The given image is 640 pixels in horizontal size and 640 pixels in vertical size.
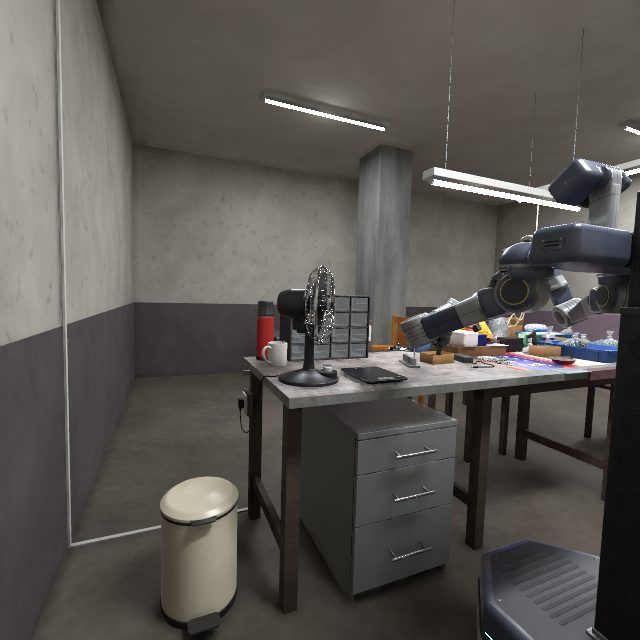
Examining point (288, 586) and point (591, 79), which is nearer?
point (288, 586)

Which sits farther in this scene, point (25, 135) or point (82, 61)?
point (82, 61)

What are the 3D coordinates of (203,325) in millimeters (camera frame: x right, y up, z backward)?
(-1465, -69, -4488)

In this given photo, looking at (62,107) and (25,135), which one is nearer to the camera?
(25,135)

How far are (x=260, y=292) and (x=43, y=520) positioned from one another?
3725 millimetres

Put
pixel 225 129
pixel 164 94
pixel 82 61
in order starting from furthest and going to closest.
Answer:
pixel 225 129
pixel 164 94
pixel 82 61

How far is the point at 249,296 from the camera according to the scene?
184.68 inches

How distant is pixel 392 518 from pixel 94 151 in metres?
2.350

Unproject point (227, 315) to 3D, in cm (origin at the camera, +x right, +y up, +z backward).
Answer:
(-119.0, 5.8, -459.3)

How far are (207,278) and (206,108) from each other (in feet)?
6.247

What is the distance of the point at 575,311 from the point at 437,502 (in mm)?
843

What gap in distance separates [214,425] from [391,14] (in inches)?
117.73

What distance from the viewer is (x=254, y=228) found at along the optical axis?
464.9cm

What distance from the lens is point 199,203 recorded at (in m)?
4.367

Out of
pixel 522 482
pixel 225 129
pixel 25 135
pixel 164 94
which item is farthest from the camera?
pixel 225 129

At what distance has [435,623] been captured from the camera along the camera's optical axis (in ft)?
3.784

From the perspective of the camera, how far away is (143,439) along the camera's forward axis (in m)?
2.506

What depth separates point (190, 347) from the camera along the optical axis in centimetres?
444.8

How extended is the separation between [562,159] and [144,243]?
16.303 ft

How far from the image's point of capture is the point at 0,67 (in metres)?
0.882

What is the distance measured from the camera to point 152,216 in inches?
164.53

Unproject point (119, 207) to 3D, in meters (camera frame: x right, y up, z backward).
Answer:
(-1.684, 0.945, -2.998)

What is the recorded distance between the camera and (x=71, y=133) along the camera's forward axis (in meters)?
1.524
